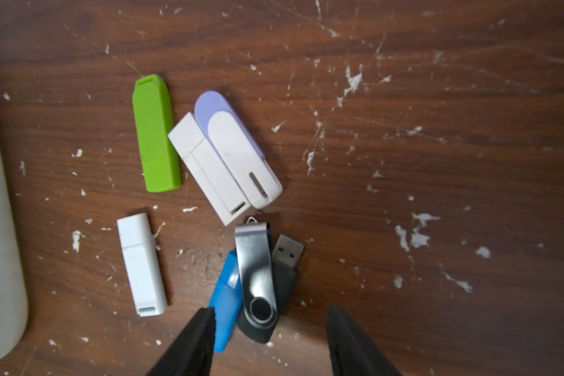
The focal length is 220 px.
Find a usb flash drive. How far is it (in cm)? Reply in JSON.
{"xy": [133, 226], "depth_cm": 13.1}
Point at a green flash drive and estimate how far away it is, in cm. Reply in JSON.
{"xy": [151, 95], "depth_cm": 12.3}
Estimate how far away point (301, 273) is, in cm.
11.2
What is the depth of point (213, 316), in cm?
9.4
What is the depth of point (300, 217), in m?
0.11
